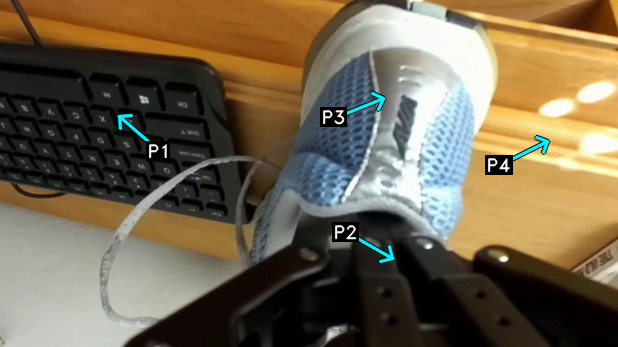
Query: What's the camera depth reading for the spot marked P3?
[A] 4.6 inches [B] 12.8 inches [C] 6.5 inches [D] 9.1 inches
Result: C
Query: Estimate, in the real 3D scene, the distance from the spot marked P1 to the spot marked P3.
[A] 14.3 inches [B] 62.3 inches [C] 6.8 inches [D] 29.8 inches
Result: C
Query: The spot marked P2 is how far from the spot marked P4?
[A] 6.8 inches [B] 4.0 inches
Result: A
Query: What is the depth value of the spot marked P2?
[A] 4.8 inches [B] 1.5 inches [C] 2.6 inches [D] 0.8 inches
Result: A
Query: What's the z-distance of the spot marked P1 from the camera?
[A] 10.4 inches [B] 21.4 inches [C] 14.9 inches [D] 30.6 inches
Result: A
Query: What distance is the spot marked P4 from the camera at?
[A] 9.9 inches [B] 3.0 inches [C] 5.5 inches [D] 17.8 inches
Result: A
